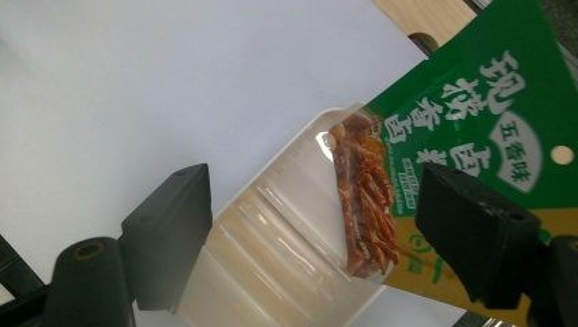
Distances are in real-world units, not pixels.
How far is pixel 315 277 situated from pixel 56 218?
0.305 m

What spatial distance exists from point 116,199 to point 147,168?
0.051 m

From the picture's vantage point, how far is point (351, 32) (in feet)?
1.135

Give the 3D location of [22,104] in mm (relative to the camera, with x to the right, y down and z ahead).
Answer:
(-313, -69, 346)

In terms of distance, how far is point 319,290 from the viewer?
1.067 ft

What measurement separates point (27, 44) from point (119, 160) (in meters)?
0.177

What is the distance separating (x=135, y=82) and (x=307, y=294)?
31.2cm

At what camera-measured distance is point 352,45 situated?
345 millimetres

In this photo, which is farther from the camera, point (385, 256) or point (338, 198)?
point (338, 198)

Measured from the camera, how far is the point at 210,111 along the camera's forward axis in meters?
0.342

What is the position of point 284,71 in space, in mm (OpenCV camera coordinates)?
(-5, -106, 344)

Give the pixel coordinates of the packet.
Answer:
(477, 116)

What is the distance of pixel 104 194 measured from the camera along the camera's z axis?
13.38 inches

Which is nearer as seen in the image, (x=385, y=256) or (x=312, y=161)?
(x=385, y=256)

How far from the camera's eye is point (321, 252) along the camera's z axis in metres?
0.327

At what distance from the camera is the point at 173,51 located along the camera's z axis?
346mm

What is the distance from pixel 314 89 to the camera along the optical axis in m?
0.343
